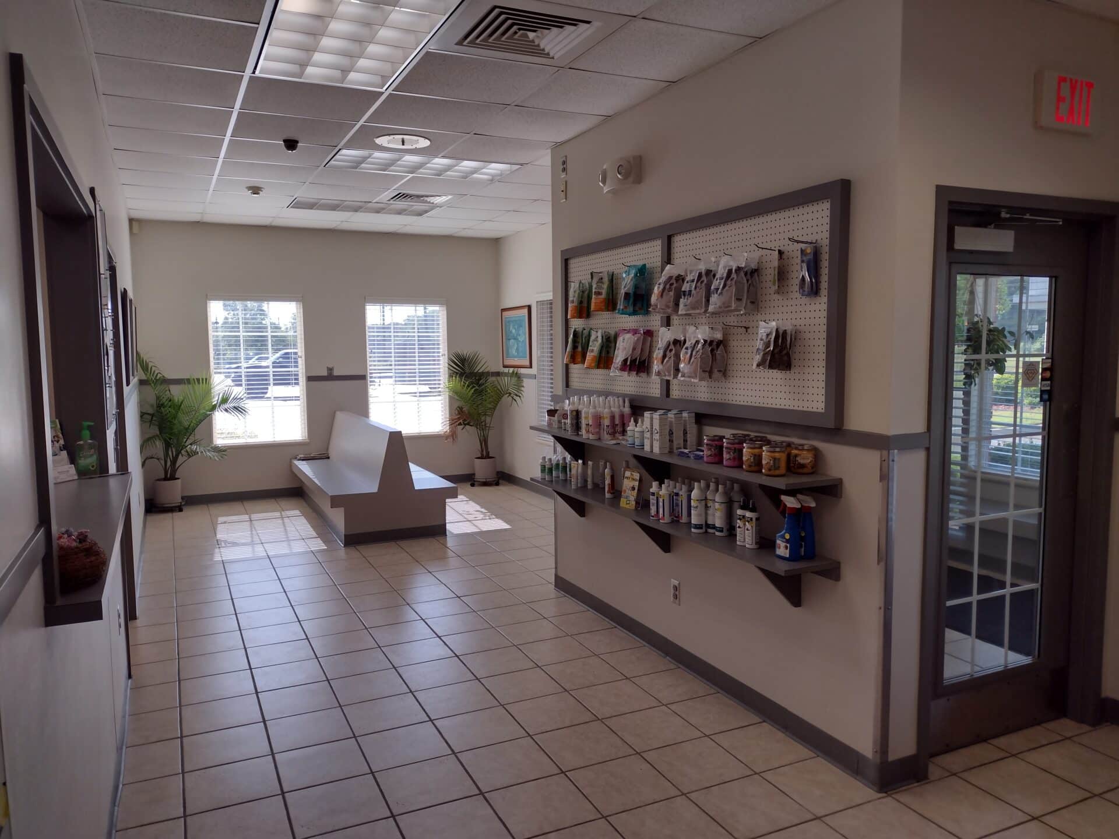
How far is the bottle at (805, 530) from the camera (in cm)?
314.4
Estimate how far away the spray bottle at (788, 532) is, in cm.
315.7
